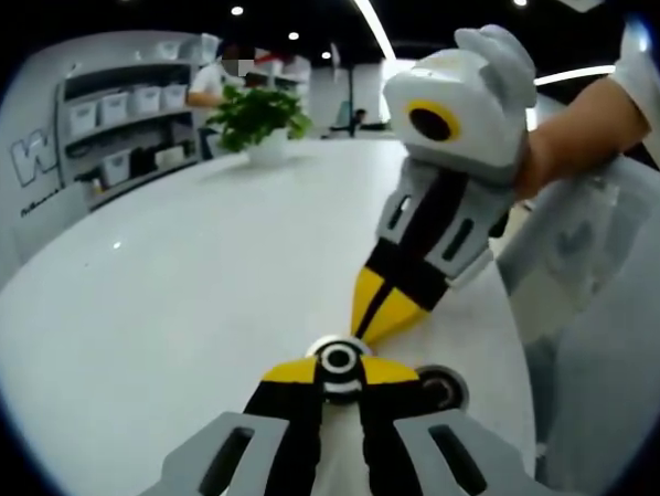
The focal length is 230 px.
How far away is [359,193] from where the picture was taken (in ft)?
1.459

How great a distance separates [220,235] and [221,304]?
0.480 feet

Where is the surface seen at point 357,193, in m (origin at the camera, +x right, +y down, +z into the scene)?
(0.052, -0.105, 0.445)

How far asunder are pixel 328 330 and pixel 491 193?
143 millimetres

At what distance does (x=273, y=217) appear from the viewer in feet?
1.173

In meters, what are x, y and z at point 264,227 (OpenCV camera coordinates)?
(-0.094, -0.030, 0.327)

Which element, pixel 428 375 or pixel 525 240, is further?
pixel 525 240

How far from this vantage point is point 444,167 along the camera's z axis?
127mm

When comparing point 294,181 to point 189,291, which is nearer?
point 189,291

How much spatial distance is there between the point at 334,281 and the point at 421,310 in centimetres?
11.0

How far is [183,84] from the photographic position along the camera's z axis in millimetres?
1811

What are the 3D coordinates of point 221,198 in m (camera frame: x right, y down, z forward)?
(-0.236, -0.108, 0.465)

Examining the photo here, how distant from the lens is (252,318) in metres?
0.177

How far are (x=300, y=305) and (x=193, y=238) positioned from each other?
22.1cm

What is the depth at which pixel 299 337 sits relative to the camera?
162mm

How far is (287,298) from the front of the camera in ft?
0.652

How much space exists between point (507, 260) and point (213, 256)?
35.4cm

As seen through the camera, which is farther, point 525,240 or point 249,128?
point 249,128

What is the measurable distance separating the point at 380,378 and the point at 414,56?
558.4 cm

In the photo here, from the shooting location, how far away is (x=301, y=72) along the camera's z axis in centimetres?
344.0

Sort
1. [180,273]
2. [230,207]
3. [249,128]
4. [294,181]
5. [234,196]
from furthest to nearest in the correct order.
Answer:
[249,128]
[294,181]
[234,196]
[230,207]
[180,273]

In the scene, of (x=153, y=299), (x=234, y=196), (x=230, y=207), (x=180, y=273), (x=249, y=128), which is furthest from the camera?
(x=249, y=128)

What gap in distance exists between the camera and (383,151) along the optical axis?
1.024 meters
